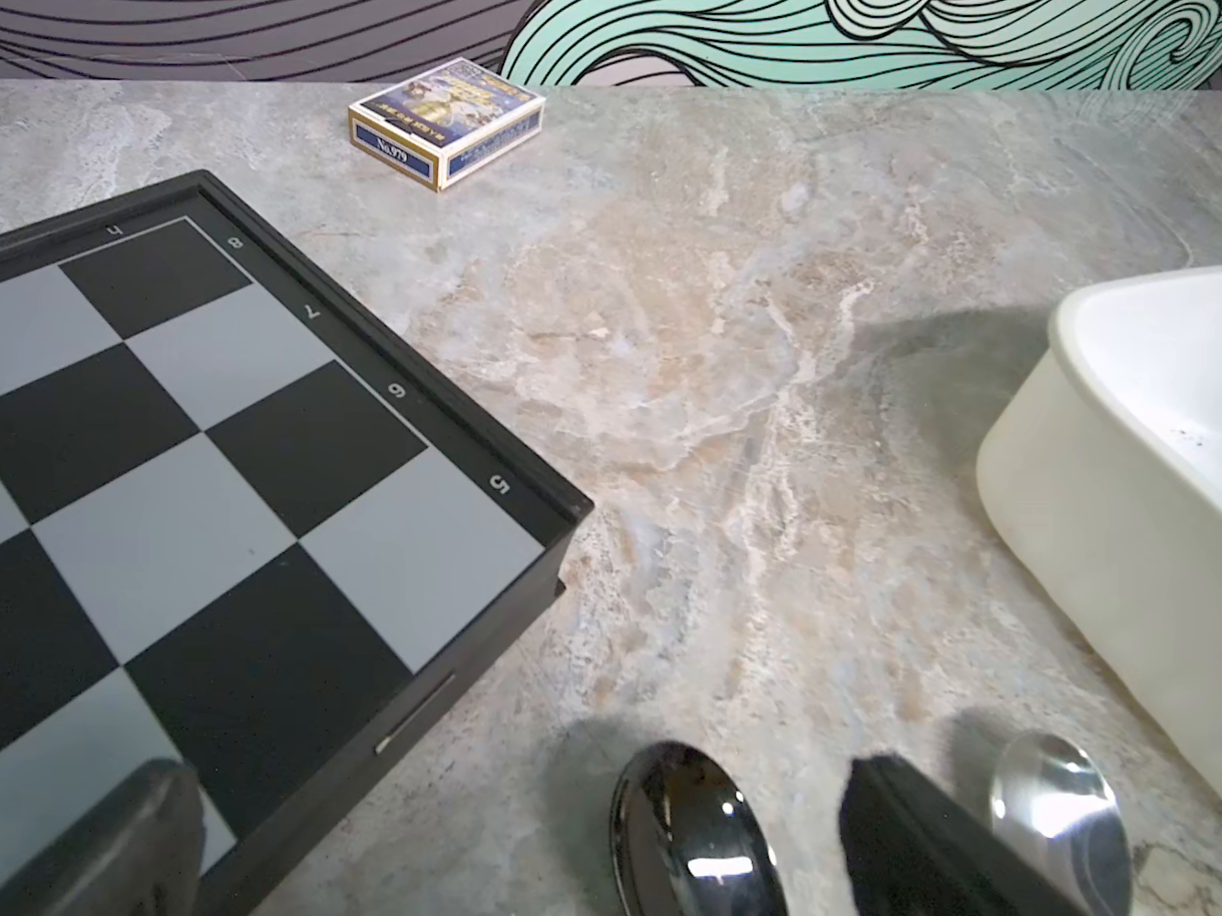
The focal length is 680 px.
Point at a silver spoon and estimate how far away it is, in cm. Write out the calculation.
Pixel: (698, 883)
Edge pixels: (620, 898), (772, 856)
Size in pixels = √((772 − 620)² + (898 − 856)²) = 158 px
Actual size ≈ 3.2 cm
Depth = focal length × actual size ÷ size in pixels = 680 × 3.2 ÷ 158 = 13.8 cm
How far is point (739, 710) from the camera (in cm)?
18.3
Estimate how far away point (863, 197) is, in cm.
38.4
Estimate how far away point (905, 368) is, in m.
0.287
